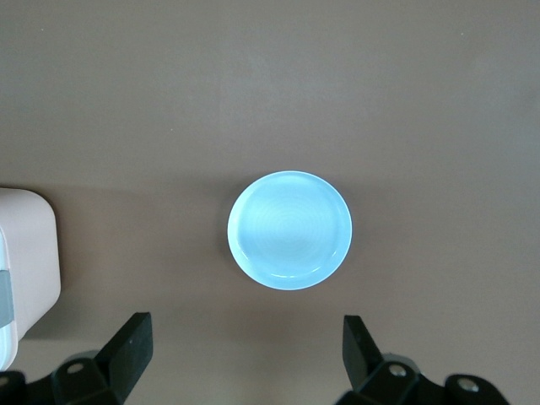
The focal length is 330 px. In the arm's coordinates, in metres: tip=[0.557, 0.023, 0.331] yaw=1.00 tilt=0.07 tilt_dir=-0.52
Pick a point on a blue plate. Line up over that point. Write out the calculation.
Blue plate: pixel (289, 231)
Where the gripper would land: (261, 203)
Offset right in the picture ≈ 0.042 m
Offset up in the picture ≈ -0.045 m
Picture right, in the arm's axes = (cos(yaw), sin(yaw)) = (cos(1.00), sin(1.00)) = (0.540, 0.841)
Picture up, in the arm's axes = (-sin(yaw), cos(yaw)) = (-0.841, 0.540)
Move = offset right × picture right + offset up × picture up = 0.042 × (0.540, 0.841) + (-0.045) × (-0.841, 0.540) = (0.061, 0.011) m
Target = tip + move = (0.557, 0.023) + (0.061, 0.011) = (0.618, 0.034) m
Distance to move = √(0.061² + 0.011²) = 0.062 m
Already lined up (within 0.02 m)? 0.062 ≥ 0.02, so no
